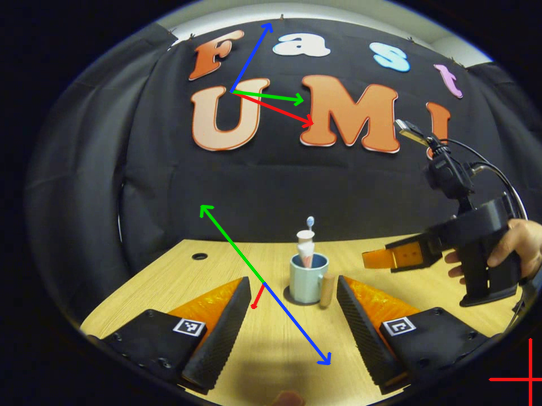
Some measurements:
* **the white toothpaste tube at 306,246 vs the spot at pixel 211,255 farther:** the spot at pixel 211,255
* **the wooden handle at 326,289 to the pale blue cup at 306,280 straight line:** 4.5 cm
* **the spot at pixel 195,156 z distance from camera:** 62.1 cm
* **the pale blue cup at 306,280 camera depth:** 32.2 cm
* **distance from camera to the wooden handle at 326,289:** 29.6 cm
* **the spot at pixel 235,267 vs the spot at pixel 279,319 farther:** the spot at pixel 235,267
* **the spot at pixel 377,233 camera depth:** 66.0 cm
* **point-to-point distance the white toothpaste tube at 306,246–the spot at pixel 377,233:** 51.3 cm
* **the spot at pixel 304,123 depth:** 55.8 cm
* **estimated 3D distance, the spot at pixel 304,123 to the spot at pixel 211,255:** 61.1 cm
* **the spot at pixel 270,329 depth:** 26.7 cm
